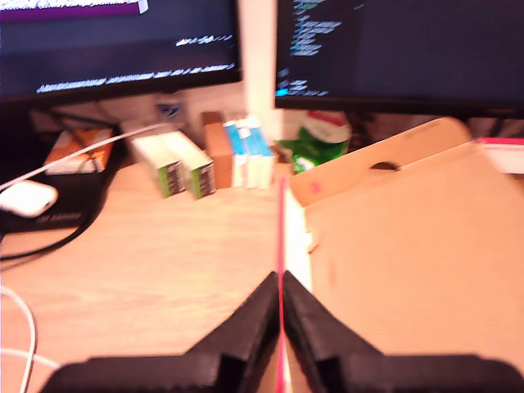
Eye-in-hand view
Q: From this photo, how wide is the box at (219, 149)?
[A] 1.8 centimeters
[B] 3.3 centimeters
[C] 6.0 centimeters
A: B
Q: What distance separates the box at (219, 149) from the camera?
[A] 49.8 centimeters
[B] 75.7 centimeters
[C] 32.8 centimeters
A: A
